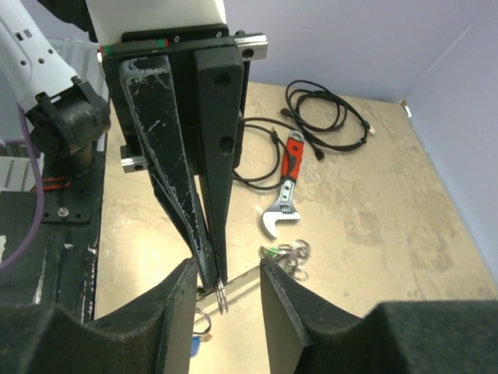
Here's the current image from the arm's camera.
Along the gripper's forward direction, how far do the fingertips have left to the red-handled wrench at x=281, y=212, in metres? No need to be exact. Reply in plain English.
Looking down the gripper's axis, the fingertips are behind the red-handled wrench at x=281, y=212 by 0.28 metres.
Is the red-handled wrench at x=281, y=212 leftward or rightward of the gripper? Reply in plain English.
For alignment with the red-handled wrench at x=281, y=212, the direction of travel is right.
